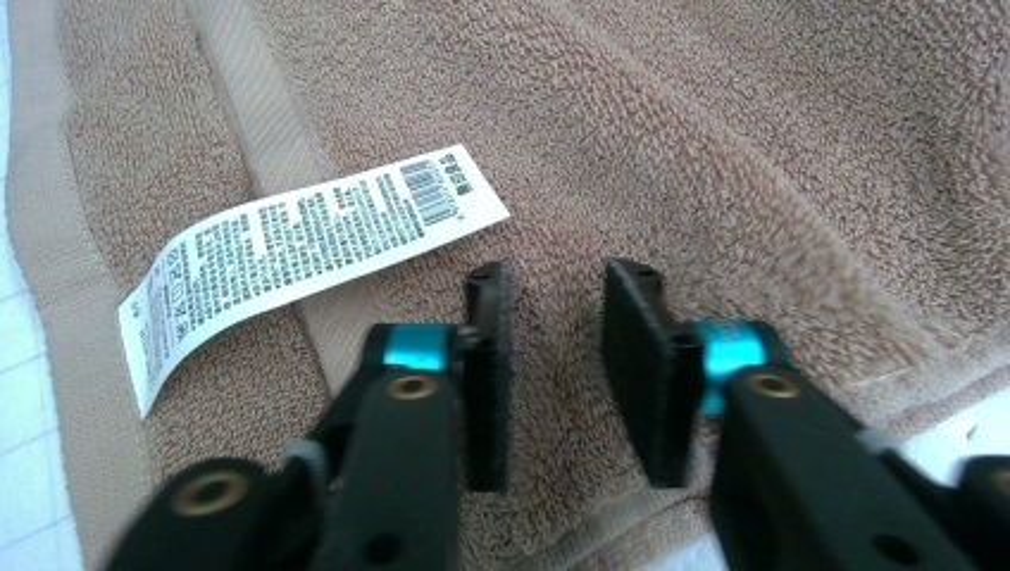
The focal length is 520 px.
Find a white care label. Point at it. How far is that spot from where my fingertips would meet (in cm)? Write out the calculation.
Where the fingertips would meet: pixel (544, 324), depth ≈ 11.2 cm
White care label: pixel (313, 236), depth ≈ 13.5 cm
Forward = object depth - fingertip depth = 13.5 - 11.2 = 2.3 cm
Right of the fingertips ≈ -5.9 cm
Down from the fingertips ≈ -2.1 cm
Straight-line distance = sqrt(forward^2 + right^2 + down^2) = sqrt(2.3^2 + (-5.9)^2 + (-2.1)^2) = 6.7 cm
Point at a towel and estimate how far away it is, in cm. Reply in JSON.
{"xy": [751, 143], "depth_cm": 15.1}
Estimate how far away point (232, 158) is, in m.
0.170
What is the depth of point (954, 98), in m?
0.141
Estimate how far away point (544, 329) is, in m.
0.123
